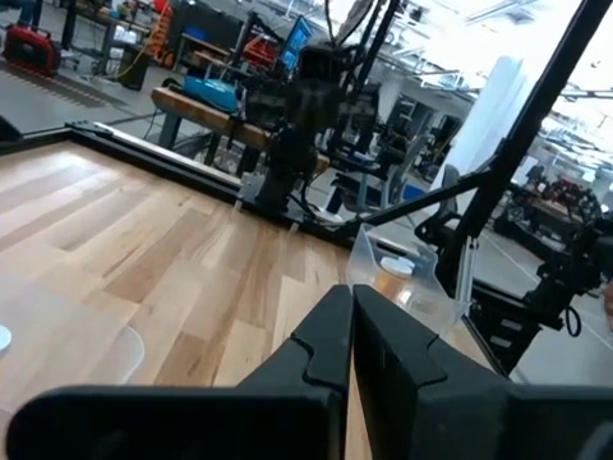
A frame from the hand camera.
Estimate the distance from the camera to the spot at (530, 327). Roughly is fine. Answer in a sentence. The camera is separated from the spot at (530, 327) by 33 in.
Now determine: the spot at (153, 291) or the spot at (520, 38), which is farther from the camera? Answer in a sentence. When the spot at (153, 291) and the spot at (520, 38) are compared by camera distance, the farther is the spot at (520, 38).
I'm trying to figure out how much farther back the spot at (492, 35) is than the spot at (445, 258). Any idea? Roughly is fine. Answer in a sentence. The difference in camera distance, the spot at (492, 35) minus the spot at (445, 258), is 155 in.
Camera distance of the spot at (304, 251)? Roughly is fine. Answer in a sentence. The spot at (304, 251) appears at a camera distance of 27 in.
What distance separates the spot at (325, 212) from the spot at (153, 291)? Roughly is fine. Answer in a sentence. The distance from the spot at (325, 212) to the spot at (153, 291) is 17 in.
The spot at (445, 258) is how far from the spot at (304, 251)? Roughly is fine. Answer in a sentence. The spot at (445, 258) lies at a distance from the spot at (304, 251) of about 11 in.
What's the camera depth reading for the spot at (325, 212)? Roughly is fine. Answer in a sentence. The camera sees the spot at (325, 212) at a depth of 32 in.
